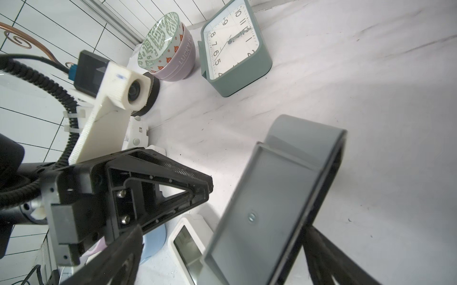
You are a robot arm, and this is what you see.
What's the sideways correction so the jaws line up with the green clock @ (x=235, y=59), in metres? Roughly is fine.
0.02 m to the right.
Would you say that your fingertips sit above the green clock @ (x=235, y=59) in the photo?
No.
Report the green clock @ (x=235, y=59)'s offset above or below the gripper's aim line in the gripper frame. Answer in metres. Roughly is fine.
0.08 m up.
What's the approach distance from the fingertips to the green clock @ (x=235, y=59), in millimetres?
211 mm.
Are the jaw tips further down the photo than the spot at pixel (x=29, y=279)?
No.
